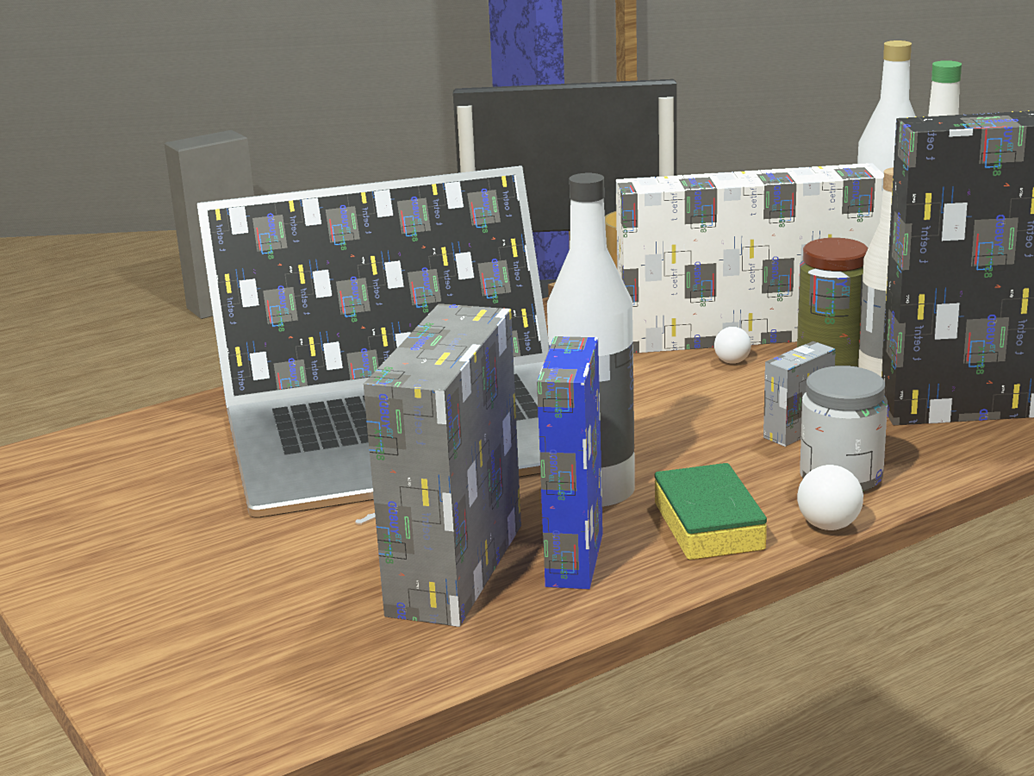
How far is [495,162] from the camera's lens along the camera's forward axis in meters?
3.044

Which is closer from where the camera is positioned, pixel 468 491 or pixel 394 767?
pixel 468 491

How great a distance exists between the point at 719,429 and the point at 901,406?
0.180 meters

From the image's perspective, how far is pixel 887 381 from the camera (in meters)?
1.597

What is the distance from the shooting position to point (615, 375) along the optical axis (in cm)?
141.3

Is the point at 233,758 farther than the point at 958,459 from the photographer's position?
No

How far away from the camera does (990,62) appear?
15.797 feet

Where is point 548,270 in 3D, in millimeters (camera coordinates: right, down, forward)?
(86, -323, 4369)

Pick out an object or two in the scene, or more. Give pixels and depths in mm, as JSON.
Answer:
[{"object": "sponge", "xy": [710, 511], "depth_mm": 1378}]

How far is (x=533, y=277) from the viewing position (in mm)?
1744

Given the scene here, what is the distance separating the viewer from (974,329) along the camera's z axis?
1548 millimetres

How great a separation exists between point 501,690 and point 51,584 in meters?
0.427

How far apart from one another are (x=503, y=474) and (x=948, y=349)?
0.485 m

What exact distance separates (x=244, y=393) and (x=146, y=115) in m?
3.403

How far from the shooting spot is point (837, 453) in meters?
1.440

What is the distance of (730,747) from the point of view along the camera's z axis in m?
2.517

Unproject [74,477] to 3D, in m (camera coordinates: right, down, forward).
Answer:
(-0.433, 0.087, 1.560)

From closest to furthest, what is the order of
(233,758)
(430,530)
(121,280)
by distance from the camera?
(233,758) → (430,530) → (121,280)
